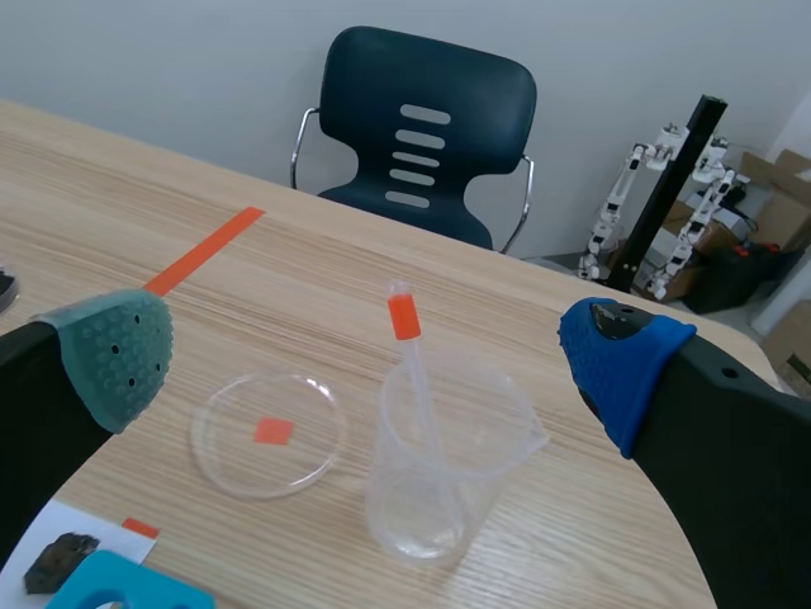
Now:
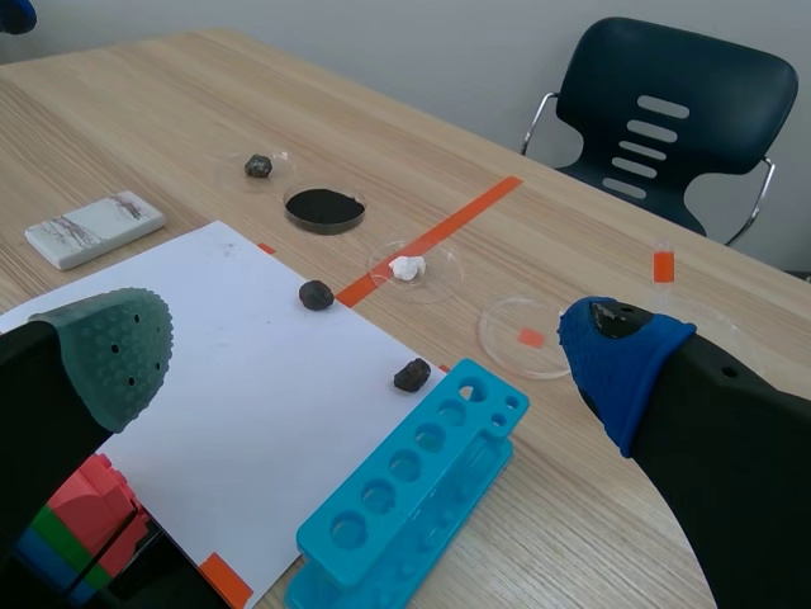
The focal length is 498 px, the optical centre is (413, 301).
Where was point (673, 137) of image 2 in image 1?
[441, 143]
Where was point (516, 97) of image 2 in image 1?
[278, 115]
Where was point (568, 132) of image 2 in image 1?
[339, 148]
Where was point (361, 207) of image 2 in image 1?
[10, 281]
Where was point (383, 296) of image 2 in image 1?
hidden
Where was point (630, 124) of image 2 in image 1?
[398, 135]
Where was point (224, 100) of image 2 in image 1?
out of view
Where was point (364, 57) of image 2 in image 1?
[78, 80]
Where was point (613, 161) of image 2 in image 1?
[392, 173]
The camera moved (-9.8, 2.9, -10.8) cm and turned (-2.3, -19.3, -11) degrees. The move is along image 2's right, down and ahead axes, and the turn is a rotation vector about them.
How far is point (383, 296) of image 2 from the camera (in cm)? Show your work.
Match in image 1: hidden, so can't triangulate
Estimated depth ~ 45.7 cm
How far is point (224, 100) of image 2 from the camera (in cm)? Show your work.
Match in image 1: out of view, so can't triangulate
Estimated depth ~ 70.1 cm
